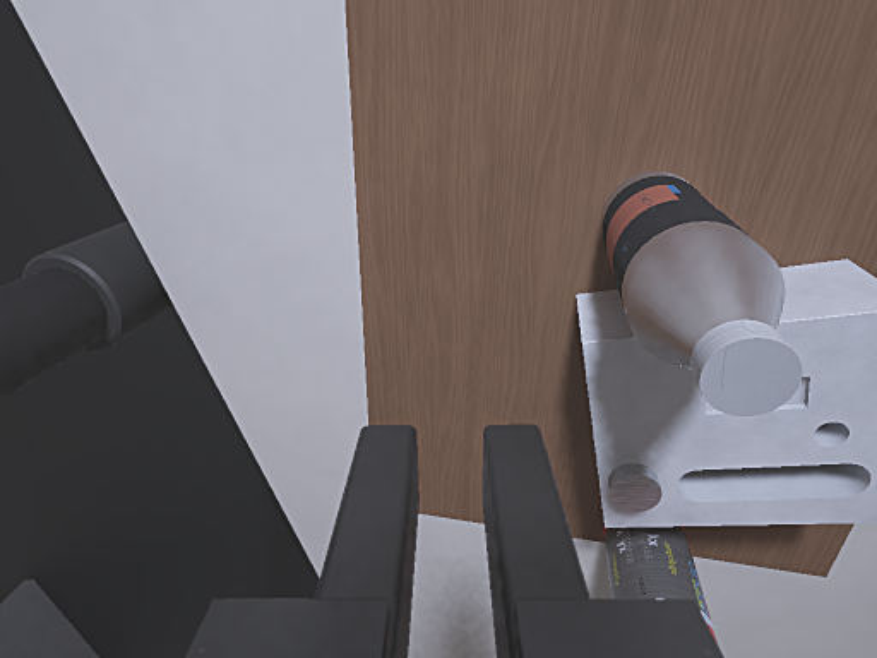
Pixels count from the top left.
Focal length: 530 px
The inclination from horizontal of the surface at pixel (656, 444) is 0 degrees.
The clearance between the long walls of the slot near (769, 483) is 3 centimeters.
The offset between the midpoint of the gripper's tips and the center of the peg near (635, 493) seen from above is 20 centimeters.
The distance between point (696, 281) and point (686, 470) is 18 centimeters.
